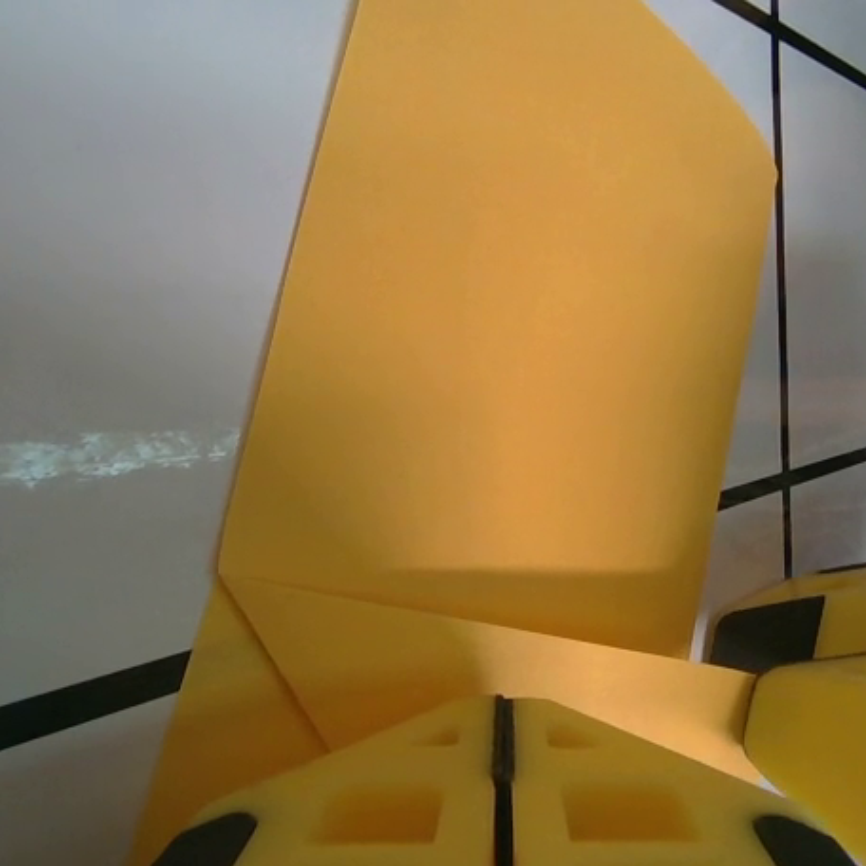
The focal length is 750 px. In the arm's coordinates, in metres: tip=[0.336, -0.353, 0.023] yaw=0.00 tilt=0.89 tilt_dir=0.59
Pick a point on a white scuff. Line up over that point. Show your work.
White scuff: pixel (27, 464)
Spot straight below the gripper: (438, 709)
Gap right in the image ≈ -0.049 m
Gap up in the image ≈ 0.035 m
Image right, in the arm's axes = (cos(yaw), sin(yaw)) = (cos(0.00), sin(0.00)) = (1.000, 0.000)
Image up, in the arm's axes = (-sin(yaw), cos(yaw)) = (0.000, 1.000)
Move = gap right × image right + gap up × image up = -0.049 × (1.000, 0.000) + 0.035 × (0.000, 1.000) = (-0.049, 0.035) m
Goal = tip + move = (0.336, -0.353) + (-0.049, 0.035) = (0.287, -0.318) m
Length of the move = √((-0.049)² + 0.035²) = 0.060 m
Already lined up (within 0.02 m)? 0.060 ≥ 0.02, so no
